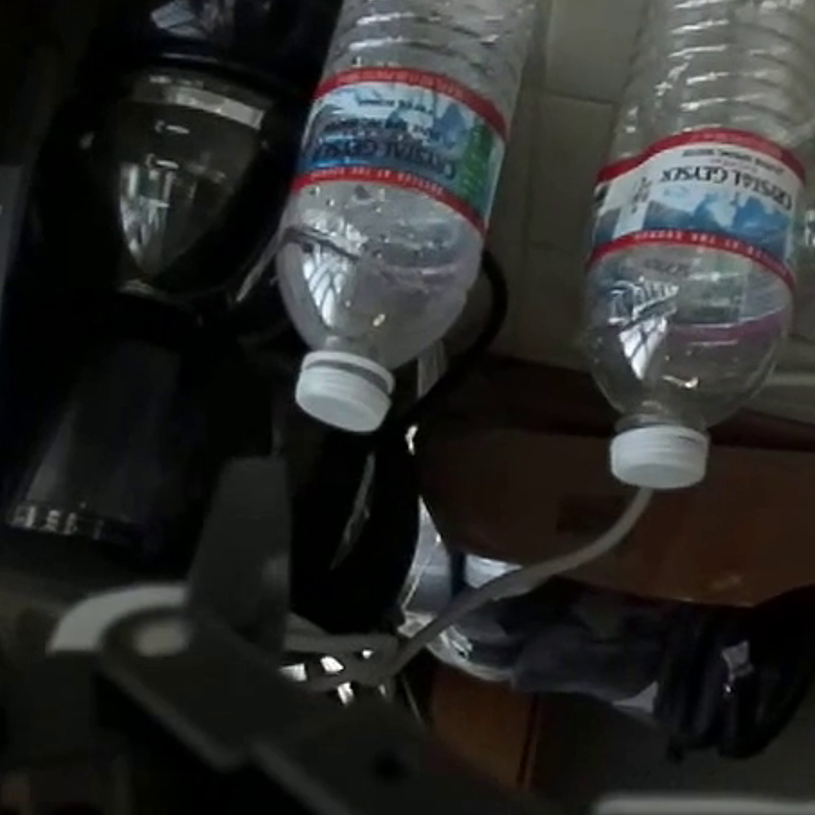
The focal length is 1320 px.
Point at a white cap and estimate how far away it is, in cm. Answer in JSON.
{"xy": [340, 384], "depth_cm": 39.2}
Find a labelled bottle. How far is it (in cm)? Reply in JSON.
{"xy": [436, 27], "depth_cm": 41.3}
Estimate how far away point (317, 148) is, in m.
0.408
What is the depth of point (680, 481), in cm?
40.6
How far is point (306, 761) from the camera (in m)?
0.091
